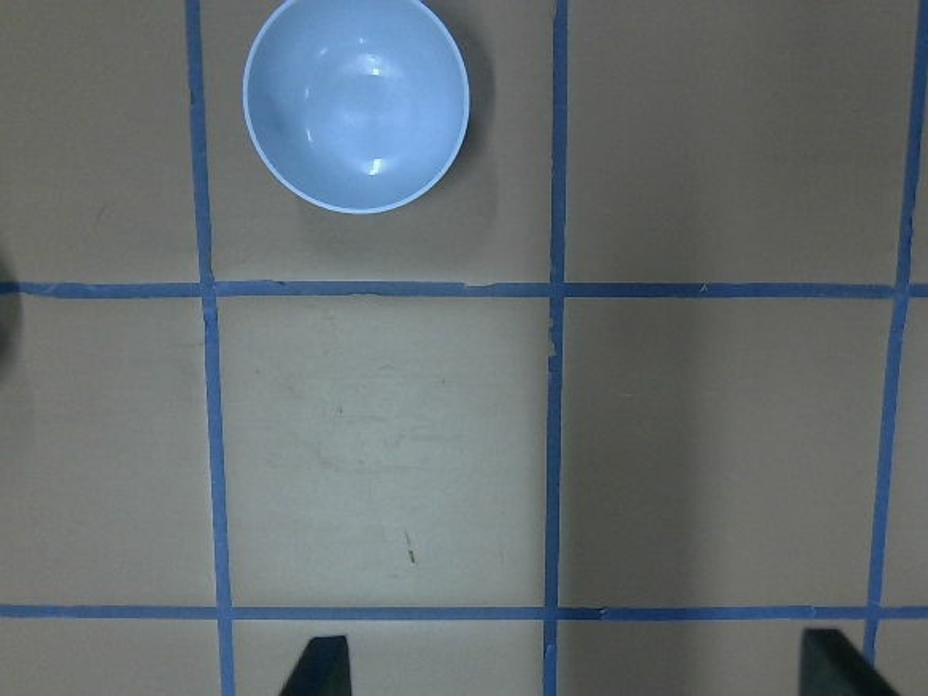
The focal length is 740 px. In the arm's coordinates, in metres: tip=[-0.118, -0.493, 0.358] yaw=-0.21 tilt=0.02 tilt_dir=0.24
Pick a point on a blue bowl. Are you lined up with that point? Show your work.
Blue bowl: at (355, 83)
Going straight down, the gripper lands at: (525, 411)
Gap right in the image ≈ -0.106 m
Gap up in the image ≈ 0.221 m
Image right, in the arm's axes = (cos(yaw), sin(yaw)) = (cos(-0.21), sin(-0.21)) = (0.978, -0.208)
Image up, in the arm's axes = (-sin(yaw), cos(yaw)) = (0.208, 0.978)
Move = gap right × image right + gap up × image up = -0.106 × (0.978, -0.208) + 0.221 × (0.208, 0.978) = (-0.058, 0.238) m
Target = tip + move = (-0.118, -0.493) + (-0.058, 0.238) = (-0.176, -0.255) m
Distance to move = √((-0.058)² + 0.238²) = 0.245 m
Lined up (within 0.02 m)? 0.245 ≥ 0.02, so no
